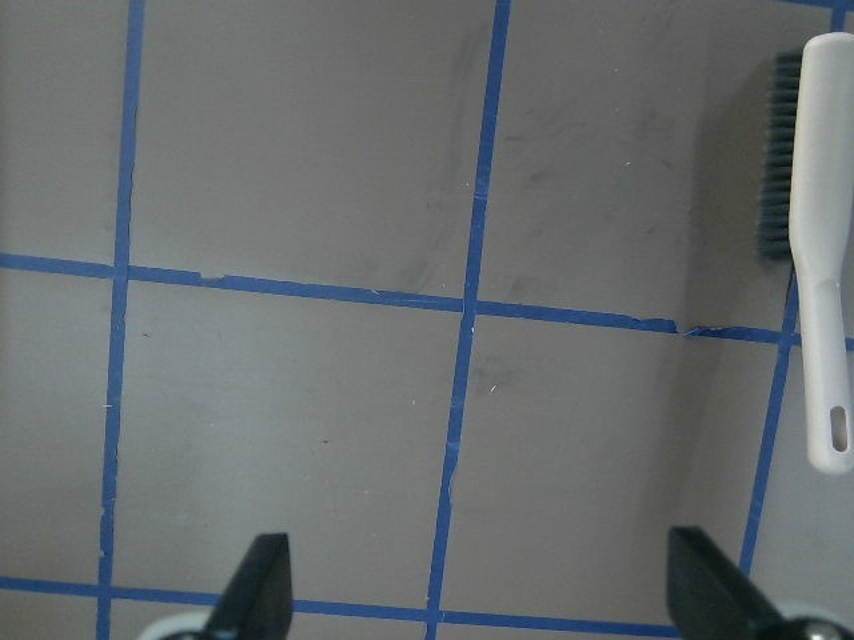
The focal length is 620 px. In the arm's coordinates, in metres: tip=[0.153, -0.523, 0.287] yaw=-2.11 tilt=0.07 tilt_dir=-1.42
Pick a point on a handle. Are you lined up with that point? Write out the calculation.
Handle: at (822, 334)
Going straight down, the gripper lands at: (427, 379)
Error right in the picture ≈ 0.246 m
Error up in the picture ≈ 0.032 m
Picture right, in the arm's axes = (cos(yaw), sin(yaw)) = (cos(-2.11), sin(-2.11)) = (-0.513, -0.858)
Picture up, in the arm's axes = (-sin(yaw), cos(yaw)) = (0.858, -0.513)
Move = error right · picture right + error up · picture up = 0.246 · (-0.513, -0.858) + 0.032 · (0.858, -0.513) = (-0.099, -0.227) m
Target = tip + move = (0.153, -0.523) + (-0.099, -0.227) = (0.054, -0.750) m
Length of the move = √((-0.099)² + (-0.227)²) = 0.248 m
Lined up (within 0.02 m)? 0.248 ≥ 0.02, so no
